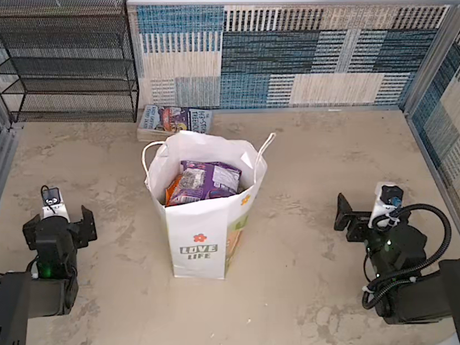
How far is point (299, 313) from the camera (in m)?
0.869
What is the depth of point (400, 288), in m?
0.688
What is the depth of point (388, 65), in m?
1.183
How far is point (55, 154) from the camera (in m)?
1.148
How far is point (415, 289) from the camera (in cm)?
65.0
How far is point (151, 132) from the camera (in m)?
1.151
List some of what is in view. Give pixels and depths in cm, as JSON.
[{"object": "black wire shelf rack", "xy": [30, 44], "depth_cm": 108.1}]
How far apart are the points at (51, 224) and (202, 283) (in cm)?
35.0
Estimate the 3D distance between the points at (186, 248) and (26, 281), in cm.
36.8
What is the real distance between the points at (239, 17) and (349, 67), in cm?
36.1
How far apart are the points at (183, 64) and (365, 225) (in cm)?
62.5
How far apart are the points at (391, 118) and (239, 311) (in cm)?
75.7
